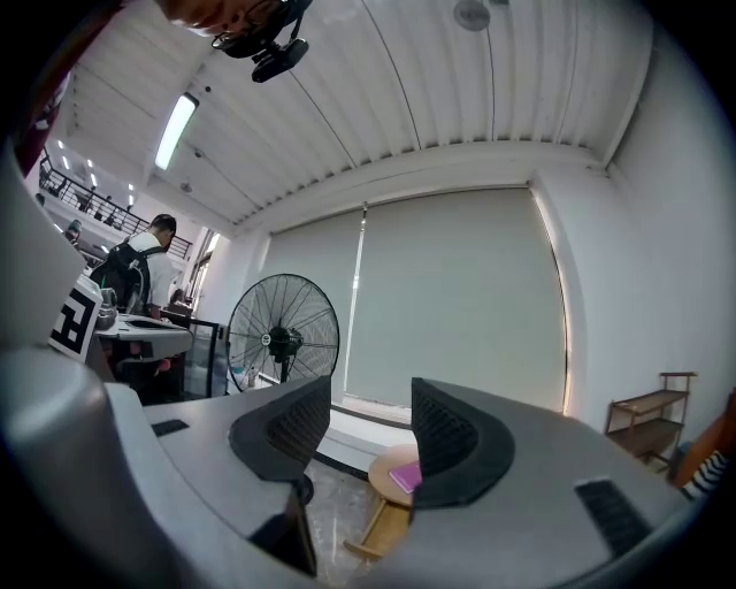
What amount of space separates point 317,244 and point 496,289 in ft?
6.314

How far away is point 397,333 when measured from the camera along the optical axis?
137.5 centimetres

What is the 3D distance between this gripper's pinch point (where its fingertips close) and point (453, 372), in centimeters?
129.4

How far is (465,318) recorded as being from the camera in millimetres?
1219

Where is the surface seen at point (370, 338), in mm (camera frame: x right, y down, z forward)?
(-42, 380, 1440)

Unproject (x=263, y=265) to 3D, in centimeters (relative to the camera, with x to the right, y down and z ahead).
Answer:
(-172.8, -44.9, 238.1)

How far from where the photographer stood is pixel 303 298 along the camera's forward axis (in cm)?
95.5

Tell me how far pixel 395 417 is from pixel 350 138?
2601 mm

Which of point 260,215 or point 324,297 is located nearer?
point 324,297

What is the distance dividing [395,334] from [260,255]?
95.66 inches

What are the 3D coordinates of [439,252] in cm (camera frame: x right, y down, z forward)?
(55.6, -36.2, 142.8)

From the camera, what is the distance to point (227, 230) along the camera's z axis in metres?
2.678

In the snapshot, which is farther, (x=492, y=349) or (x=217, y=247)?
(x=217, y=247)

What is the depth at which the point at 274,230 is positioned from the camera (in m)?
2.489

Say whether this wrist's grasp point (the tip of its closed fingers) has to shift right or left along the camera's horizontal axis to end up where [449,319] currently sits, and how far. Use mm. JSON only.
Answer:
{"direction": "right", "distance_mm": 568}

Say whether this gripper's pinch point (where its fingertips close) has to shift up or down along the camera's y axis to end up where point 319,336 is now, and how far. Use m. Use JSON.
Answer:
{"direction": "down", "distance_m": 0.179}

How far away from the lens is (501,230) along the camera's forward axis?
127.4cm

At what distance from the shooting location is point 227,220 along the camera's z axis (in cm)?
263.6

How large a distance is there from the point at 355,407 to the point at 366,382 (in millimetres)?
259

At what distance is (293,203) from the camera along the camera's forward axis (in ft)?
6.831

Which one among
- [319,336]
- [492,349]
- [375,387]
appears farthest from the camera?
[375,387]

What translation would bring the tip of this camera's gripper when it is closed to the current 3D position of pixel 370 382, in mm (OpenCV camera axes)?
(-34, 677, 1229)

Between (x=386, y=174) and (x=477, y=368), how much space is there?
196.6cm

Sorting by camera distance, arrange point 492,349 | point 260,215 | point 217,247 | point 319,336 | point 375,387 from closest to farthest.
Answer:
1. point 319,336
2. point 492,349
3. point 375,387
4. point 260,215
5. point 217,247

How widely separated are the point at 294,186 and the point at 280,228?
0.710 meters

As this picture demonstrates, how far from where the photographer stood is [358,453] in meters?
1.020

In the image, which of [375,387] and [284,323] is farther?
[375,387]
